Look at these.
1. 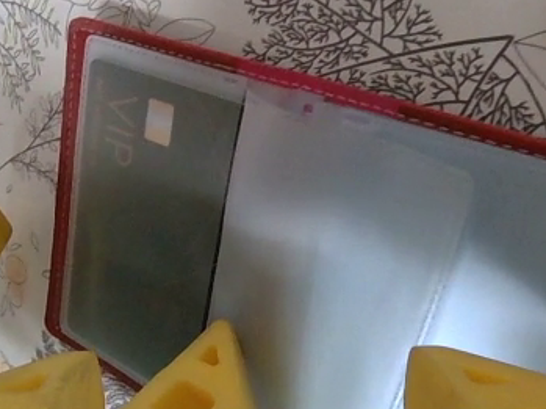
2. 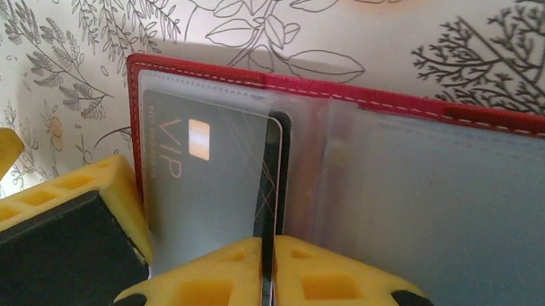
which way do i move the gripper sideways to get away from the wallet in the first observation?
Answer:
left
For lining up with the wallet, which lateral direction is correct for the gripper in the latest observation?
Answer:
right
